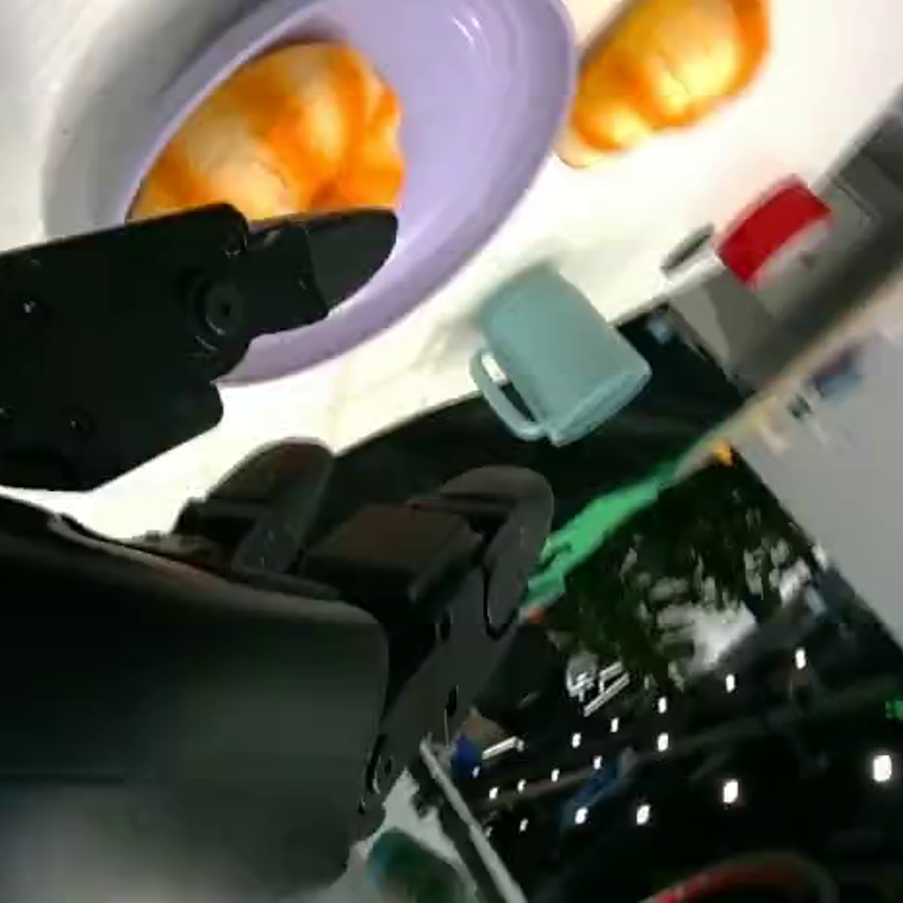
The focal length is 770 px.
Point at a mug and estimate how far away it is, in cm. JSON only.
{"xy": [569, 364], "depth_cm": 47.3}
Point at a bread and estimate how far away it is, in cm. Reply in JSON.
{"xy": [298, 134], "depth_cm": 23.5}
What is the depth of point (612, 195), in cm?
46.9
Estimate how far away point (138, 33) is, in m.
0.20
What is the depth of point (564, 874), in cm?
471.6
